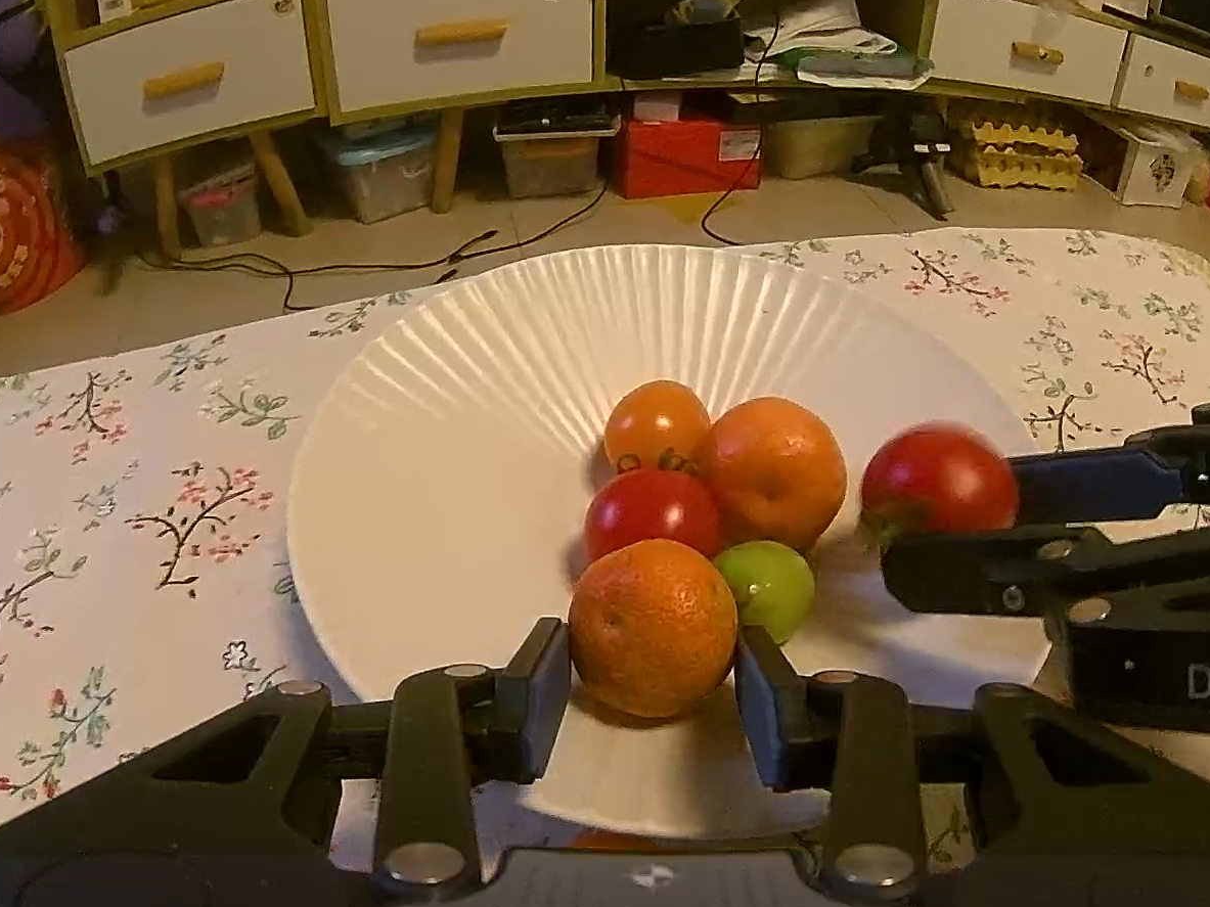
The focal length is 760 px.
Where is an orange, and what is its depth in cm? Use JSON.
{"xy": [652, 629], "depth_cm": 14.9}
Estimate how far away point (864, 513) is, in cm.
18.1
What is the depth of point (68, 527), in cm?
21.6
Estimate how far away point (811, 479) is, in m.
0.200
